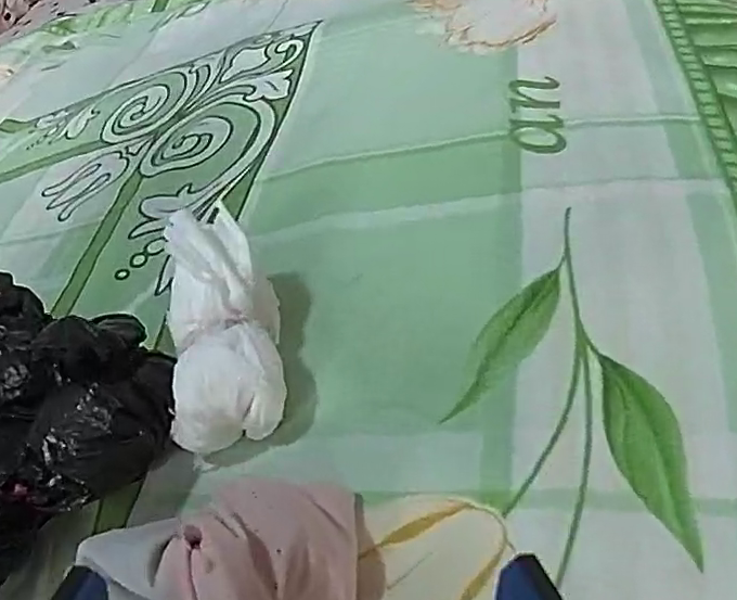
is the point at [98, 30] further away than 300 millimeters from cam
yes
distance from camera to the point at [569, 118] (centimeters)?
28
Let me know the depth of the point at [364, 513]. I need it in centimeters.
18
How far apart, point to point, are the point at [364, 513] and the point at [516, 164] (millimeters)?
156
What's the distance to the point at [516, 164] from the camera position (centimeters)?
26
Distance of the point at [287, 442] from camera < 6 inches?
no
